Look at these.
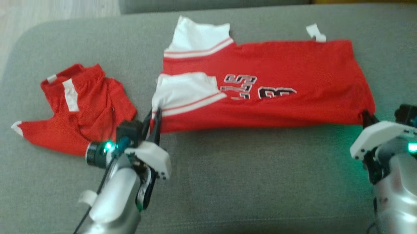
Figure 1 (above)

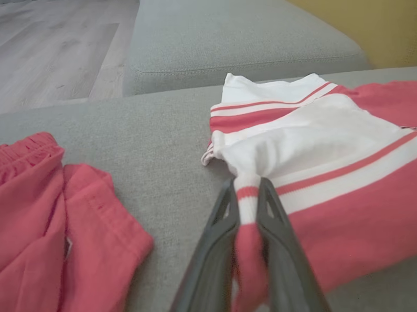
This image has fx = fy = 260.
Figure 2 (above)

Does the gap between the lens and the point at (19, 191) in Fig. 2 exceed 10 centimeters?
yes
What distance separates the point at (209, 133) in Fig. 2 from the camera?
25.8 centimeters
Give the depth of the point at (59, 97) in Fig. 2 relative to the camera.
119.0 centimeters
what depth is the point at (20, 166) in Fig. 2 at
19.8 centimeters
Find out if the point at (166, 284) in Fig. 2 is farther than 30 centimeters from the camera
no
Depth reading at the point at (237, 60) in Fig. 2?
51.4 centimeters
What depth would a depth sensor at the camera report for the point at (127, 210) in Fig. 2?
18.4 centimeters
